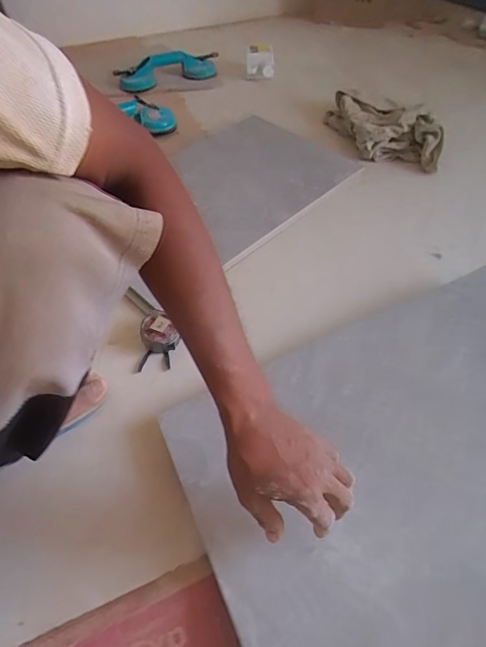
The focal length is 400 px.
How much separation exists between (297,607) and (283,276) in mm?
560

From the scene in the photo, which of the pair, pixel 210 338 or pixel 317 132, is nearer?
pixel 210 338

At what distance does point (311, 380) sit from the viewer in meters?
0.568

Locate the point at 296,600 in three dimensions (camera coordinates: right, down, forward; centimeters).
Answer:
(5.4, 28.3, 40.9)

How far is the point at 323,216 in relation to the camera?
853 millimetres

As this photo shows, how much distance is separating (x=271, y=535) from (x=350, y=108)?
1064 millimetres

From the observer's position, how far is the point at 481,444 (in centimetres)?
49.8

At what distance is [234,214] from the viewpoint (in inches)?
34.24

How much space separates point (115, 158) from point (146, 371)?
41.1 centimetres

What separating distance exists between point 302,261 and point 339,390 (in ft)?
1.139

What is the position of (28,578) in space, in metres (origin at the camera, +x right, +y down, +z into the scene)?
(-0.255, 0.303, 0.476)

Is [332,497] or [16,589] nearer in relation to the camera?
[332,497]

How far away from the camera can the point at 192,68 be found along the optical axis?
131.1 centimetres

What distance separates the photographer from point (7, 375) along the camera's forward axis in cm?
25.9

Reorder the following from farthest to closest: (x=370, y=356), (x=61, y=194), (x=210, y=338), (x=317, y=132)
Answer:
(x=317, y=132) → (x=370, y=356) → (x=210, y=338) → (x=61, y=194)

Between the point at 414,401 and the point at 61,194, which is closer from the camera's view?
the point at 61,194

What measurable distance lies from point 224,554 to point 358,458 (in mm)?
192

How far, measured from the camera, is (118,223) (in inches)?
10.07

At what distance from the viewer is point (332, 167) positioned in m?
0.936

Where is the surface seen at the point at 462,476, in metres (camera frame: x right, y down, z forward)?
(0.261, 0.183, 0.477)

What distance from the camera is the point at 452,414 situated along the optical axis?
0.520 metres

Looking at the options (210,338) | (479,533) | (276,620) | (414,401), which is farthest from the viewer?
(414,401)

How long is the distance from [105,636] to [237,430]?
288 millimetres
